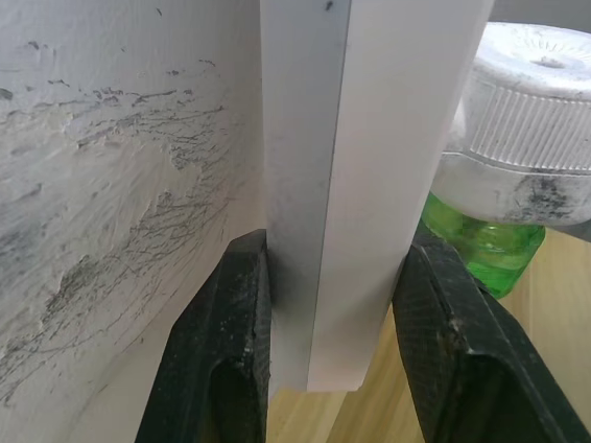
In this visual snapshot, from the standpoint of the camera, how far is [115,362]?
0.13 metres

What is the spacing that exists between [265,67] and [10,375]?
94 millimetres

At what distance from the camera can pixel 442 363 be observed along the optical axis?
6.4cm

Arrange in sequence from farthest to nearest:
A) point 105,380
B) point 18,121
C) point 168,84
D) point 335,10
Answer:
point 105,380
point 168,84
point 18,121
point 335,10

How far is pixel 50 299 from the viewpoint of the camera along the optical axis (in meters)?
0.10

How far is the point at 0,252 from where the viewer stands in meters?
0.08

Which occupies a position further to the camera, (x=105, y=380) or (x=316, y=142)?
(x=105, y=380)

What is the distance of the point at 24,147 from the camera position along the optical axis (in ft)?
0.25

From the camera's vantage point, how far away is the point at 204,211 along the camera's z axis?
14.6 centimetres

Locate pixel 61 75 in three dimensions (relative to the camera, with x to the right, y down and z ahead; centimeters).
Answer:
(-4.4, -2.8, 7.7)

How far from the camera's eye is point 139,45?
90mm

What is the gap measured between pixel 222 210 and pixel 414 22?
116 mm

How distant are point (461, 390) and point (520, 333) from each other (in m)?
0.01

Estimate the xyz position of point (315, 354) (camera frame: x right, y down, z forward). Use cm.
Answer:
(0.5, 3.2, 9.9)

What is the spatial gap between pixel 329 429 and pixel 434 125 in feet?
0.91

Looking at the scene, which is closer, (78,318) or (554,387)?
(554,387)

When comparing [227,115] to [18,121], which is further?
[227,115]

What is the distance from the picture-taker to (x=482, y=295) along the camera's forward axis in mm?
69

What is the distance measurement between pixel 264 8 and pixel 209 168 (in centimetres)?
8.8

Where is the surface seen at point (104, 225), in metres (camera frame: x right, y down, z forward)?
(-0.048, 0.001, 0.104)

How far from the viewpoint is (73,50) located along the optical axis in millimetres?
77

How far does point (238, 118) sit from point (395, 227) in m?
0.09

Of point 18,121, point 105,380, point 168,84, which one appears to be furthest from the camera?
point 105,380
